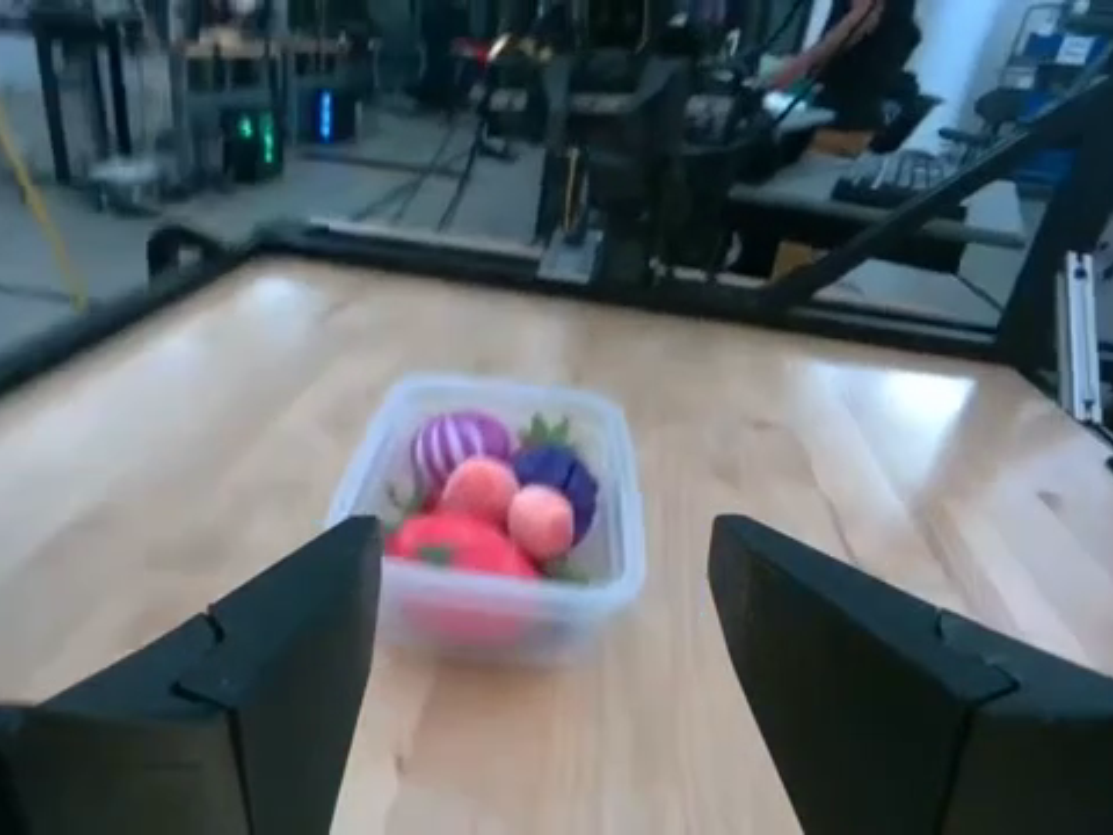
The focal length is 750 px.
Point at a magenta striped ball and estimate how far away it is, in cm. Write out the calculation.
Pixel: (464, 432)
Opposite edges: (412, 463), (502, 424)
Span in the image = √((502 - 412)² + (463 - 424)²) = 98 px
Actual span ≈ 4.9 cm
Distance from the camera = focal length · actual span / span in the image = 750 · 4.9 / 98 = 37.5 cm
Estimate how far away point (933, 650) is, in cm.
6.6
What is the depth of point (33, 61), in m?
3.579
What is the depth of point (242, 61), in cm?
399.1
